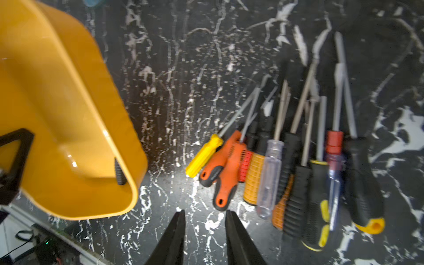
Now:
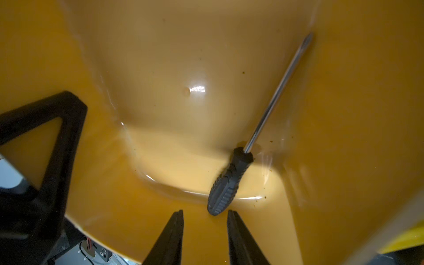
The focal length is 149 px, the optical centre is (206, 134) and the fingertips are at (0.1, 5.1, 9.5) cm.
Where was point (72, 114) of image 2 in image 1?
[26, 137]
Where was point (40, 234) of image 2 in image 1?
[8, 188]
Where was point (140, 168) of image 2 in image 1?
[76, 169]
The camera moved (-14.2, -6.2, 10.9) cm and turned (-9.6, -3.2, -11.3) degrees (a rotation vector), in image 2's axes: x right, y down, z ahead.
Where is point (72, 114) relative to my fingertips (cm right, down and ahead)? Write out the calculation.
Match in image 1: (26, 137)
Lens distortion: small
Corrected for the turn = (26, 137) rotated by (9.6, 3.2, 11.3) degrees = (45, 79)
Shift in y = 79 - 114 = -35 px
Pixels from centre = 79 - 134 = -55 px
Depth = (focal length × move down - pixels from centre × move ahead) / shift = (149 × (-6.2) - (-55) × 10.9) / (-35) = (-923.8 - (-599.5)) / (-35) = -324.3 / (-35) = 9.3 cm
Right of the camera = (x - centre x) × depth / focal length = (72 - 206) × 9.3 / 149 = -8.4 cm
Down from the camera = (y - centre y) × depth / focal length = (114 - 134) × 9.3 / 149 = -1.2 cm
Offset = (right, down, depth) - fingertips = (-8.4, -1.2, 9.3) - (0.1, 5.1, 9.5) = (-8.5, -6.3, -0.2) cm
Would closing now pinch that exact spot? no
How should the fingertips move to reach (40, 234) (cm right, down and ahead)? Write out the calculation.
Match in image 1: (8, 188)
Lens distortion: small
Corrected for the turn = (8, 188) rotated by (9.6, 3.2, 11.3) degrees = (30, 124)
Shift in y = 124 - 234 = -110 px
Pixels from centre = 124 - 134 = -10 px
Depth = (focal length × move down - pixels from centre × move ahead) / shift = (149 × (-6.2) - (-10) × 10.9) / (-110) = (-923.8 - (-109)) / (-110) = -814.8 / (-110) = 7.4 cm
Right of the camera ≈ -8.3 cm
Down from the camera ≈ 4.7 cm
Offset = (right, down, depth) - fingertips = (-8.3, 4.7, 7.4) - (0.1, 5.1, 9.5) = (-8.4, -0.4, -2.1) cm
Would closing now pinch that exact spot? no
